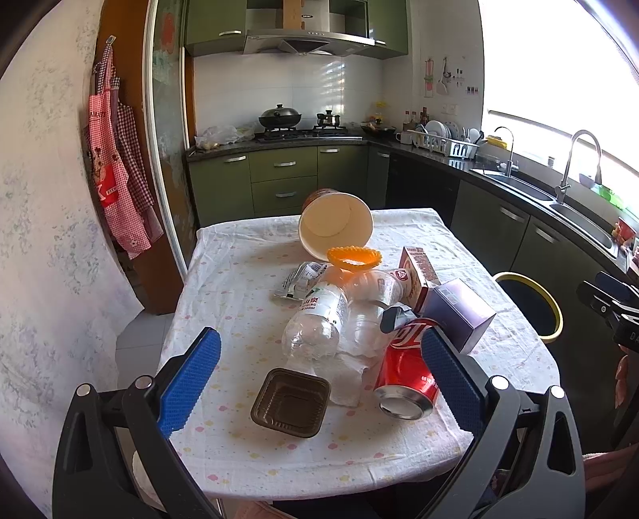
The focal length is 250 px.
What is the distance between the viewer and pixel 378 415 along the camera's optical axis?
224 mm

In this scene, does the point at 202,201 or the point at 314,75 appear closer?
the point at 202,201

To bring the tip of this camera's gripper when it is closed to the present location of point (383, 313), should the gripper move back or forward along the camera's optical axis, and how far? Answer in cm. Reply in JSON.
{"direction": "forward", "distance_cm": 12.6}

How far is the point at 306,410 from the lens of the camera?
0.23 meters

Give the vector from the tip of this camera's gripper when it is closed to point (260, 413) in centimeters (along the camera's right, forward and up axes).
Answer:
(-5.8, 8.4, -12.0)

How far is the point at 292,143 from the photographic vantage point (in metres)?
1.49

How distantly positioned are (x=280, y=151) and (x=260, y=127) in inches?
21.04

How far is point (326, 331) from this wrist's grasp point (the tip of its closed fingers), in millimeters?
123

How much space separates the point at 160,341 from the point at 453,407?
1.36 meters

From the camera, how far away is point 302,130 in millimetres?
1792

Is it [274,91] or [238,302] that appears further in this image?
[274,91]

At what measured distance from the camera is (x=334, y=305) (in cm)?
27.5

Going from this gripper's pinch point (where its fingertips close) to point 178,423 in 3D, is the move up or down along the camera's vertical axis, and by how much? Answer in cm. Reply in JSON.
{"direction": "down", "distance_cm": 2.2}

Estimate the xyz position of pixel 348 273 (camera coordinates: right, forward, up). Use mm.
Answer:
(42, 326, -13)

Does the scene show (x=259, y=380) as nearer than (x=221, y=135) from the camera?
Yes

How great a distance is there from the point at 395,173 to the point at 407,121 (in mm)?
717

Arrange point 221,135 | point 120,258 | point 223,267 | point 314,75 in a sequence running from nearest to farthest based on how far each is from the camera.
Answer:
point 223,267 < point 120,258 < point 221,135 < point 314,75

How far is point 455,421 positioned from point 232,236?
20.75 inches

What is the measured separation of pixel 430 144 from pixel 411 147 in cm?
13.6

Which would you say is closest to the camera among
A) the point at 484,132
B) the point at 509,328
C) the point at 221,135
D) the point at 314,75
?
the point at 509,328

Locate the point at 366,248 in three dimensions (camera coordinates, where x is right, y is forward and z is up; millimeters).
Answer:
(63, 308, 18)

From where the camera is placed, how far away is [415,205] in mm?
1327

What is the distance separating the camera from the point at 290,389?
251mm

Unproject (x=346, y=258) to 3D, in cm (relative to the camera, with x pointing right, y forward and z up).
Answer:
(3.7, 30.6, 0.6)

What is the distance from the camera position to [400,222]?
23.39 inches

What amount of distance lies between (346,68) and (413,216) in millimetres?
1938

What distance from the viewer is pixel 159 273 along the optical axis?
42.05 inches
